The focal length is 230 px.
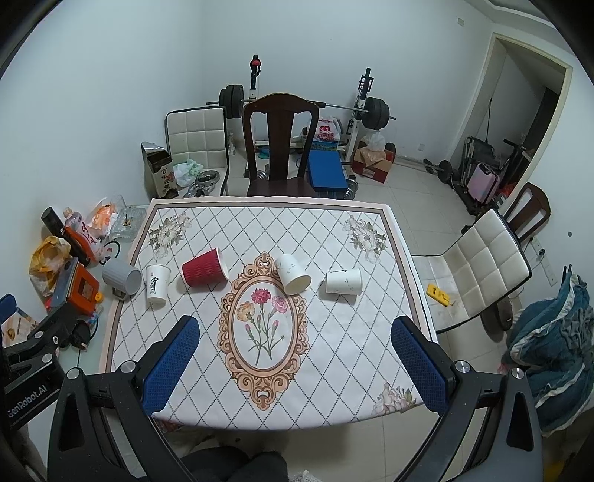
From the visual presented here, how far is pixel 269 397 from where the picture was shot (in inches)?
16.77

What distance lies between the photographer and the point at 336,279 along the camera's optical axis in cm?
56.0

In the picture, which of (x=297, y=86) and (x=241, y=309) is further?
(x=297, y=86)

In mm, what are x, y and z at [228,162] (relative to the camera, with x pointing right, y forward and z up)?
(-443, 1392, 589)

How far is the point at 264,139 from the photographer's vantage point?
2270 mm

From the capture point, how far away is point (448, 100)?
70.69 inches

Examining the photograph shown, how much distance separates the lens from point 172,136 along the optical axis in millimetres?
1196

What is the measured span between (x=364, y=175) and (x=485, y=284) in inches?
67.35

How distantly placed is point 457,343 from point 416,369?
5.484ft

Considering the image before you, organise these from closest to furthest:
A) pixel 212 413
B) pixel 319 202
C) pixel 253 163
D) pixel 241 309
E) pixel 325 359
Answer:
pixel 212 413
pixel 325 359
pixel 241 309
pixel 319 202
pixel 253 163

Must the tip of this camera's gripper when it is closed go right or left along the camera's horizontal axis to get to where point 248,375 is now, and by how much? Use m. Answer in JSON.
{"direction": "left", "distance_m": 0.105}

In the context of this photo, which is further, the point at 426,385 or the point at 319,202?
the point at 319,202

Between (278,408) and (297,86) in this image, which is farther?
(297,86)

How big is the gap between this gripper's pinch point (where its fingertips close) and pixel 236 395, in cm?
42.5

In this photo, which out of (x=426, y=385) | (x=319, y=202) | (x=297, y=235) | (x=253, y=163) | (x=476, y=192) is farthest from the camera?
(x=476, y=192)

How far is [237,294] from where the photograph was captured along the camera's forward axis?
0.569 meters

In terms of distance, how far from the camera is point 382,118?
1699 millimetres

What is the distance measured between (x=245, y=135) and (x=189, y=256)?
0.843m

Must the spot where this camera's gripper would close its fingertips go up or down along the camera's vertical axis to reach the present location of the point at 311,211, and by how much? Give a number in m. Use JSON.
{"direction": "up", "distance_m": 0.175}

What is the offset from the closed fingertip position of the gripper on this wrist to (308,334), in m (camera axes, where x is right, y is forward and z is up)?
(0.031, 0.396, -0.162)

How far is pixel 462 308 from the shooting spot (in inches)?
35.89

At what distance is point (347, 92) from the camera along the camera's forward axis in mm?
1860

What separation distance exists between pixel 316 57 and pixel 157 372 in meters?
2.389

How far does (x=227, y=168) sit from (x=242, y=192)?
1.519 feet

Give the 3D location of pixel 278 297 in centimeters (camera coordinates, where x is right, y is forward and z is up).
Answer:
(-4.1, 57.7, -11.7)

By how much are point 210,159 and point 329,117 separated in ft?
4.466

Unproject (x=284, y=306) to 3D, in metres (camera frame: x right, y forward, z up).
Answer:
(-0.025, 0.563, -0.138)
